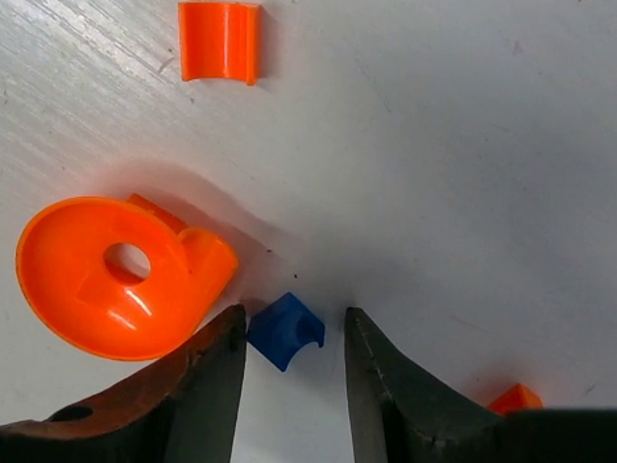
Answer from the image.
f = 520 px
Depth of pixel (x=409, y=240) from the viewer?
13.6 cm
Quick one: depth of pixel (x=427, y=319)?
14.6 cm
What's the distance to pixel (x=535, y=153) from the camera position?
12.3 cm
Guess how far pixel (x=128, y=434) is from the lens.
6.0 cm
how far is pixel (x=405, y=244) from pixel (x=128, y=434) in real life
9.1 cm
what is distance of pixel (x=143, y=268) to the camera
14.2 cm
For the log: distance between pixel (x=535, y=153) and pixel (x=409, y=240)?
3.7 cm
